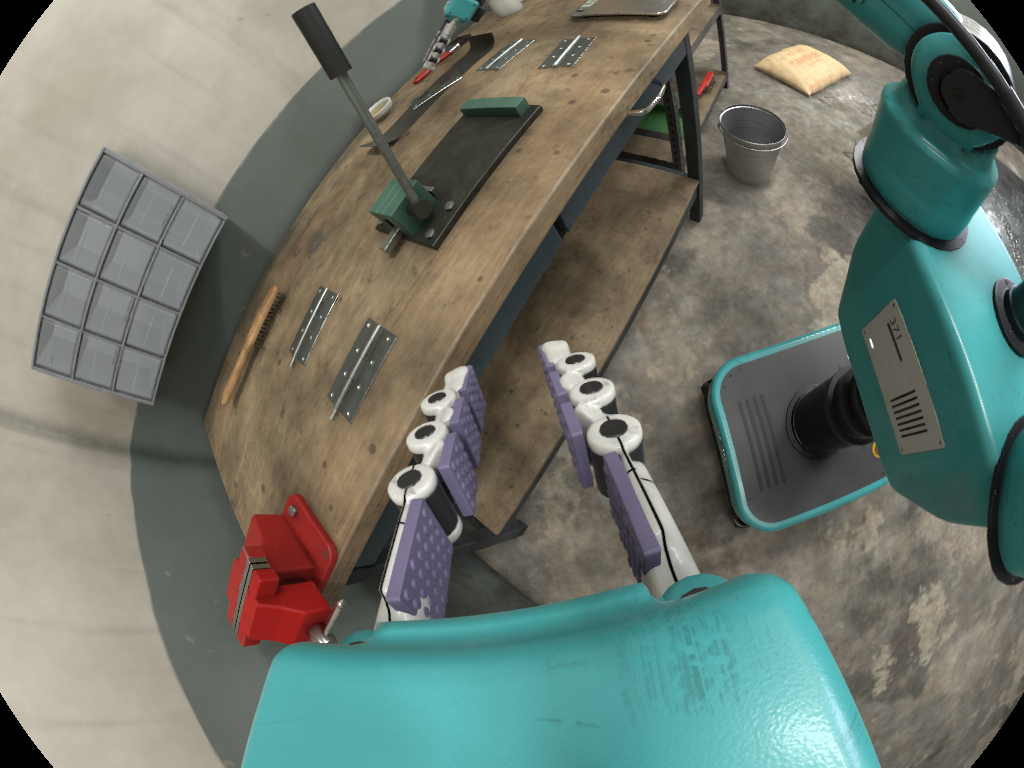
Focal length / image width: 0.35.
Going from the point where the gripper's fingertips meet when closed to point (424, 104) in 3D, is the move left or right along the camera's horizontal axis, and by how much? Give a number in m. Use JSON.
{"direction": "left", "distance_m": 0.183}

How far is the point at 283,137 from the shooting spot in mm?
555

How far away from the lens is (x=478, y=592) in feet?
3.328

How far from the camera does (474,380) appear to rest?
0.522 ft

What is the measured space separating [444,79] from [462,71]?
0.047 meters

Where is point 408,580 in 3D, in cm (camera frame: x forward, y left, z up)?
(6.9, 2.3, -4.3)

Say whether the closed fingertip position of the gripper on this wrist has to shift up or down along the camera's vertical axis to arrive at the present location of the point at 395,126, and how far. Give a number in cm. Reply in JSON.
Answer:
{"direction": "up", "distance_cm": 55.1}

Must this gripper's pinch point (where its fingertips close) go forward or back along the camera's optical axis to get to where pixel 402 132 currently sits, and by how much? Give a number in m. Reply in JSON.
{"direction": "forward", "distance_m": 0.423}

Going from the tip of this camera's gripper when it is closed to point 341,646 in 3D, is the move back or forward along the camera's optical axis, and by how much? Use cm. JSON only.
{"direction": "back", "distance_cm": 10.8}

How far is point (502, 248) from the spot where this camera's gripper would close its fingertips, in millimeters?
282

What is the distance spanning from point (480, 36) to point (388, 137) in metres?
0.347

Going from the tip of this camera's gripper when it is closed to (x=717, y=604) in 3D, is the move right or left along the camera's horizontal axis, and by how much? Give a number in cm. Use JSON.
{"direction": "right", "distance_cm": 2.4}

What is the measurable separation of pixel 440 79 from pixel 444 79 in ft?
0.060

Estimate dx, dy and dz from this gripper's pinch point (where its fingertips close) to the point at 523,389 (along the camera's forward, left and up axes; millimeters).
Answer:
(914, -34, -11)

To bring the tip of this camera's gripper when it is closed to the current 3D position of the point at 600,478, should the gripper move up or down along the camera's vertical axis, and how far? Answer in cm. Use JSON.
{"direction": "down", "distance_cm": 2.1}

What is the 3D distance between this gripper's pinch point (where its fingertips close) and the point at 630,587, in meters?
0.110

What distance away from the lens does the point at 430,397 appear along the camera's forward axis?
0.141 m

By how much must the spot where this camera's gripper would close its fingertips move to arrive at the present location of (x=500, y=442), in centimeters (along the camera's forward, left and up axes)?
(90.5, 3.4, -16.8)

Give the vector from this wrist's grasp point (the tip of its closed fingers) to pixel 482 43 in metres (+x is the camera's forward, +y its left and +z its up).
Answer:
(0.418, 0.068, 0.793)

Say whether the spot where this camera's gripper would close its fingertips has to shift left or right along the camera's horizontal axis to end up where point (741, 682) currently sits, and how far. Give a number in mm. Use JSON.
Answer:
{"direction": "right", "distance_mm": 24}
